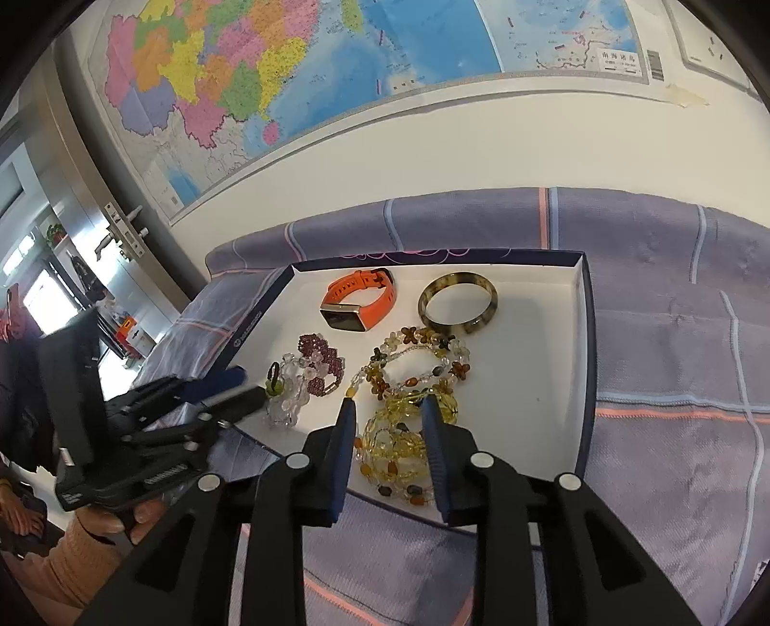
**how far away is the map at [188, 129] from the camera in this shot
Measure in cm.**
Close to 31.1 centimetres.

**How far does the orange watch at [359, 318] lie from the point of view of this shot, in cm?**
Close to 23.1 centimetres.

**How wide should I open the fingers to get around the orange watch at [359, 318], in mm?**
That'd be about 65 millimetres.

